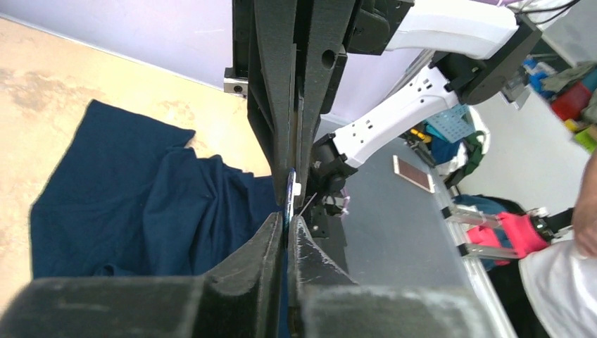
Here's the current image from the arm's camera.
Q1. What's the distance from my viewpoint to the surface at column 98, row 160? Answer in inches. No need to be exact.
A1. 18 in

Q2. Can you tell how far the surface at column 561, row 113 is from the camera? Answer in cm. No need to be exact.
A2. 219 cm

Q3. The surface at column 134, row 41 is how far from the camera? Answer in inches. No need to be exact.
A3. 25 in

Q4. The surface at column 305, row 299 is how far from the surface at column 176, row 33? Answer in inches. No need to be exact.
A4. 28 in

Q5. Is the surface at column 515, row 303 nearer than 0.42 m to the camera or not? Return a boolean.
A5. False

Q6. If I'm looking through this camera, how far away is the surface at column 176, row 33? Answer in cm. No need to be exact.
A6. 62 cm

